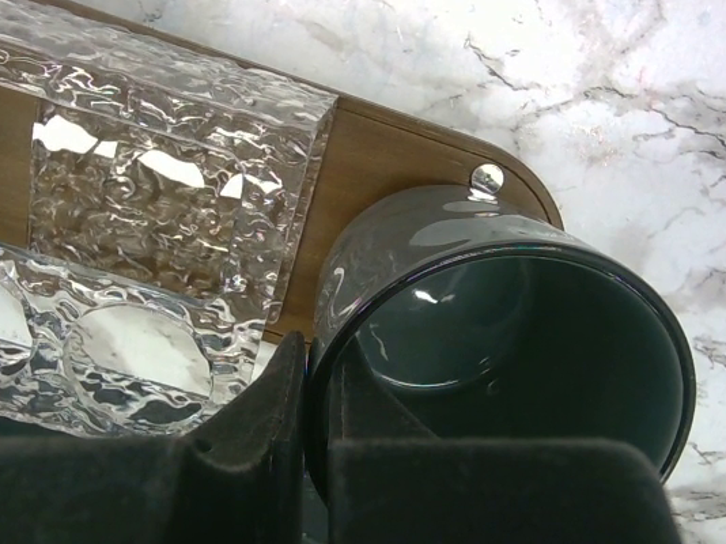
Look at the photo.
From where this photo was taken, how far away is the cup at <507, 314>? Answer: 7.8 inches
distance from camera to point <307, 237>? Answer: 7.9 inches
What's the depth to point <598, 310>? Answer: 5.7 inches
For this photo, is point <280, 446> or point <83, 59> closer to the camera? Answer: point <280, 446>
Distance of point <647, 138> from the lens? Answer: 8.4 inches
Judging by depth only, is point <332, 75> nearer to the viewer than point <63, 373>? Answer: no
